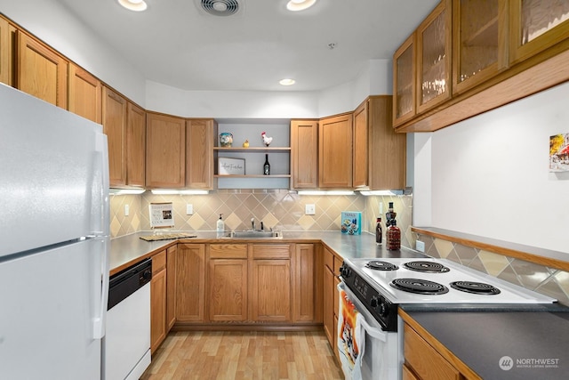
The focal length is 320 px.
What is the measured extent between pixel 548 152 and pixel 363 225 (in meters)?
1.96

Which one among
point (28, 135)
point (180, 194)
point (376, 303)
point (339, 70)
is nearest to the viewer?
point (28, 135)

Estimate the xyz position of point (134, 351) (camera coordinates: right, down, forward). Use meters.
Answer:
(-1.00, 1.08, 2.15)

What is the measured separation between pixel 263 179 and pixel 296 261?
111 centimetres

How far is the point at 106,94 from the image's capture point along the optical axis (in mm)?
2467

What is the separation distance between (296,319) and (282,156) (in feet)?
5.95

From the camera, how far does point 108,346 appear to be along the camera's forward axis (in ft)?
5.87

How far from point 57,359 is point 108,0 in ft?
6.21

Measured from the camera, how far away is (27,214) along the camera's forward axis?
1.02 metres

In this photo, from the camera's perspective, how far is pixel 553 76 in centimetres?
125

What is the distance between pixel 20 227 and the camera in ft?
3.26

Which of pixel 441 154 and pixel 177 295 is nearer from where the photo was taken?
pixel 441 154

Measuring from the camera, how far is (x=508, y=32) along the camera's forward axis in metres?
1.20

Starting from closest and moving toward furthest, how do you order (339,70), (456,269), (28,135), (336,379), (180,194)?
(28,135), (456,269), (336,379), (339,70), (180,194)

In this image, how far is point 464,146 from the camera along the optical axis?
2385 millimetres

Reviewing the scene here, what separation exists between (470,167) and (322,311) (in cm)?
185

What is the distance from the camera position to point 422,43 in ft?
6.63

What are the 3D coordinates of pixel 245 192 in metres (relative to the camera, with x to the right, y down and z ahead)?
(-0.45, 0.03, 3.77)

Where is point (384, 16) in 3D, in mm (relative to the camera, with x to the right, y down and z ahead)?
(638, -1105, 2049)

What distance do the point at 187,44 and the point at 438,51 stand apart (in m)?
1.76

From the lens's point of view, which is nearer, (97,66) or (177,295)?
(97,66)

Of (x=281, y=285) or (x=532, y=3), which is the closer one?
(x=532, y=3)

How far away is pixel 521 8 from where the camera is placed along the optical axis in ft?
3.78
